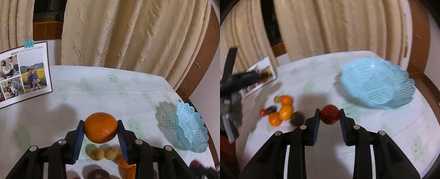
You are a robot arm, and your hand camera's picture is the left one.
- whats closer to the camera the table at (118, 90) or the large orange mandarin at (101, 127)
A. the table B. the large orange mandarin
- B
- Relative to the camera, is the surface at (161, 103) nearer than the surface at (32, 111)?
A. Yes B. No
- B
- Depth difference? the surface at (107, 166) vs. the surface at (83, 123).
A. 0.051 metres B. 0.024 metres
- A
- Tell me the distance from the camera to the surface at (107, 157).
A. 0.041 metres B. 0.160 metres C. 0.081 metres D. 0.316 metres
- B
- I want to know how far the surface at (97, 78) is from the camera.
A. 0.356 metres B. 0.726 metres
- A
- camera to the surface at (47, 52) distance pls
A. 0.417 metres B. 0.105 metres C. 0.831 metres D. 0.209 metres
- D
